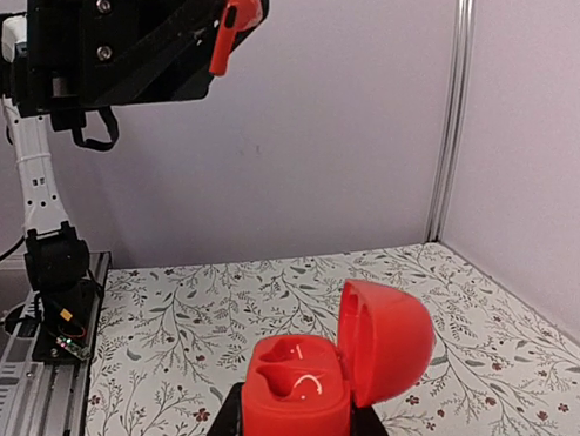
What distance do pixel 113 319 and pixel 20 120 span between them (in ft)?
1.024

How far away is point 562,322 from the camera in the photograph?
1.888 ft

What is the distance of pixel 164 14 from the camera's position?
0.155 metres

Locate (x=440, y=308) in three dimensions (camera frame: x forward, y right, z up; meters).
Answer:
(0.630, 0.252, -0.154)

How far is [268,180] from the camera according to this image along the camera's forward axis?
0.774m

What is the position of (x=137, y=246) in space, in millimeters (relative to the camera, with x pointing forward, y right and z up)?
(746, -297, -58)

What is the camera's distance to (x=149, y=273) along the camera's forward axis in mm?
680

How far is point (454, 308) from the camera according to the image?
0.633 m

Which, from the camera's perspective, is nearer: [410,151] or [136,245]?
[136,245]

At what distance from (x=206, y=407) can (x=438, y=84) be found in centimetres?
76.8

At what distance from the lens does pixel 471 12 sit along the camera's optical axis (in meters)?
0.732

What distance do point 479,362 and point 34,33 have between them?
0.599m

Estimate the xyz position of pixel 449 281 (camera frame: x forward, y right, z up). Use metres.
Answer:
(0.718, 0.302, -0.124)

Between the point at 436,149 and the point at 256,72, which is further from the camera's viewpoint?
the point at 436,149

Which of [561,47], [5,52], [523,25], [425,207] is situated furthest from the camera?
[425,207]

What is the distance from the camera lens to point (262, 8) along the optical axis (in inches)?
5.16

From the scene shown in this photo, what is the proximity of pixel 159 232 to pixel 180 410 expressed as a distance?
0.411m

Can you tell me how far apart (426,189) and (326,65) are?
1.259 ft

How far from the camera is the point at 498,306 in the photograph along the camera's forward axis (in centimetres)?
63.4

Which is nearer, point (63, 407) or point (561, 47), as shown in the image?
point (63, 407)

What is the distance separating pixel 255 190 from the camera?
77.4 cm

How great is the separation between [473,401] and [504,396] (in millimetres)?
48

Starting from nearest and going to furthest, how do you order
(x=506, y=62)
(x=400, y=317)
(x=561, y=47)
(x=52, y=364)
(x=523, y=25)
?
(x=400, y=317), (x=52, y=364), (x=561, y=47), (x=523, y=25), (x=506, y=62)
